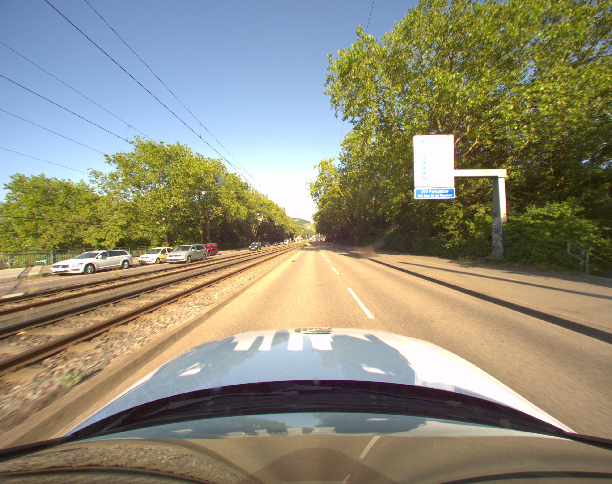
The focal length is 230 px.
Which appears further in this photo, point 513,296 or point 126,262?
point 126,262

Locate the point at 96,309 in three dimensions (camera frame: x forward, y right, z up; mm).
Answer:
(5141, -4793, -1528)

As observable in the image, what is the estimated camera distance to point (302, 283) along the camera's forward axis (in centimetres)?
807

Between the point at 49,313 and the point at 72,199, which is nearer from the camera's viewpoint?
the point at 49,313

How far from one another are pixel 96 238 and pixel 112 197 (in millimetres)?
7041

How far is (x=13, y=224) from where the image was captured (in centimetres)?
4275

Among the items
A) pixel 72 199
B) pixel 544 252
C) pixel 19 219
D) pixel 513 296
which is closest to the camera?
pixel 513 296

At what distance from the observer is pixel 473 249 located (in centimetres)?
1270

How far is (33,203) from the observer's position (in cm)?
4083

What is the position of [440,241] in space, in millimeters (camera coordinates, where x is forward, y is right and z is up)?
(15319, 8727, -61)

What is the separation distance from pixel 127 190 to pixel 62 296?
3073 cm

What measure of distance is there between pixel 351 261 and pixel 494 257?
26.0 ft

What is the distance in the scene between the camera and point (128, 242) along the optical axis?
1272 inches

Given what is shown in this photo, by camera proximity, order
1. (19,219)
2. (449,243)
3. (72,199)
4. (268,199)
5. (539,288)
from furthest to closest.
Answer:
(268,199)
(72,199)
(19,219)
(449,243)
(539,288)

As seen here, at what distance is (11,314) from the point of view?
434cm

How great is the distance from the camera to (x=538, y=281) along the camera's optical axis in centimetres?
693

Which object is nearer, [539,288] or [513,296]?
[513,296]

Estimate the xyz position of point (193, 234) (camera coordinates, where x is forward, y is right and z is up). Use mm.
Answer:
(42744, -21816, 1071)

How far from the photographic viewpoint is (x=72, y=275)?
13311mm

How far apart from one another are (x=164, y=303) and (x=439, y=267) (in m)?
10.8

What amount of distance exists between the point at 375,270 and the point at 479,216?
857 cm

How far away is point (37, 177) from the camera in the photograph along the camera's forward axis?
4281cm

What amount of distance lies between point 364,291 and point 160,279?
7389mm
